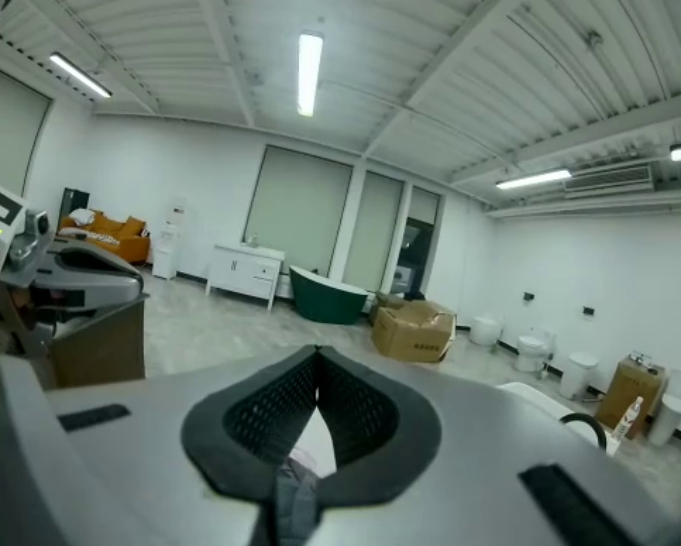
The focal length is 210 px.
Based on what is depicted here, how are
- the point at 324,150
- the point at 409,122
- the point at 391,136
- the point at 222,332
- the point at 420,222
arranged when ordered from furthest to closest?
the point at 420,222 → the point at 324,150 → the point at 391,136 → the point at 409,122 → the point at 222,332

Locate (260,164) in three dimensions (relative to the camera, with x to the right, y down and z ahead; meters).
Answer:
(-1.297, -1.751, 3.007)

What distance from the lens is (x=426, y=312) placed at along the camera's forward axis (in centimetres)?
256.3

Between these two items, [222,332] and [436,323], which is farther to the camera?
[436,323]

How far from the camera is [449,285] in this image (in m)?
4.015

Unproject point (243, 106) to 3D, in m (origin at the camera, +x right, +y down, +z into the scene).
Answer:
(-1.245, -2.145, 2.078)

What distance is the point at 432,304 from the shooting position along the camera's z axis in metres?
2.788

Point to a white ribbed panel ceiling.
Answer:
(464,34)

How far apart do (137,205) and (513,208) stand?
672.2 centimetres

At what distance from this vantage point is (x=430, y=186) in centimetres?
365.0

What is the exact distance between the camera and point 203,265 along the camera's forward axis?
3080 millimetres

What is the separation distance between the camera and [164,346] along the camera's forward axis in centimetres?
140.6

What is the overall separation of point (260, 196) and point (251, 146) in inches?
34.70

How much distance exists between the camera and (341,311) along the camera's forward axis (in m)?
3.046

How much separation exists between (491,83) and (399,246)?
2740 millimetres

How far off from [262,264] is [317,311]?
100.0 cm

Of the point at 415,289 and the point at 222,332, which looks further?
the point at 415,289

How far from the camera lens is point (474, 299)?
13.757 feet
